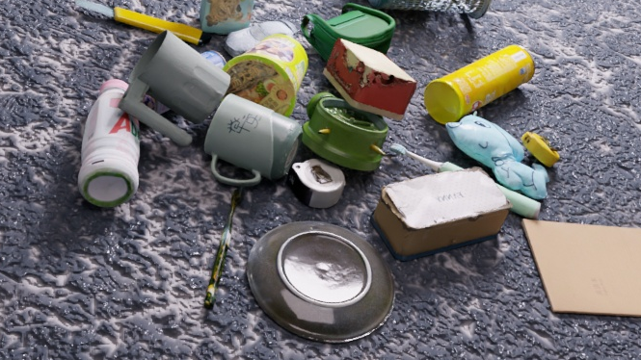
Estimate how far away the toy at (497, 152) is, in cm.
128.1
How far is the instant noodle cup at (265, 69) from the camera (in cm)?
125.0
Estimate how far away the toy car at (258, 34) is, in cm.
137.1
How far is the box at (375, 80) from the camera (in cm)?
127.8
